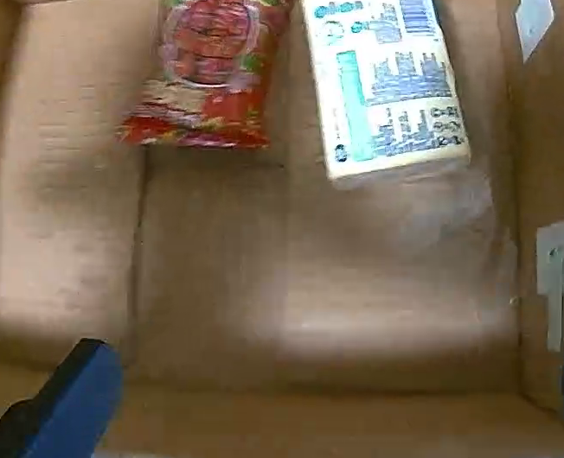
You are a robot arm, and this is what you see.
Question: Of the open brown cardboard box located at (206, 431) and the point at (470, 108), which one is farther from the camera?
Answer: The point at (470, 108).

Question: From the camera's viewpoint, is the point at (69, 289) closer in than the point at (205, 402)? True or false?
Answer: False.

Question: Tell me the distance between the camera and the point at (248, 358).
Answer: 26.4 centimeters.

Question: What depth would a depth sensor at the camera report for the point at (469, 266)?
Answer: 25.0 centimeters.

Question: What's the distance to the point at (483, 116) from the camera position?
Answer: 25.8 centimeters.

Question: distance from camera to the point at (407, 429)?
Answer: 18.7 centimeters.

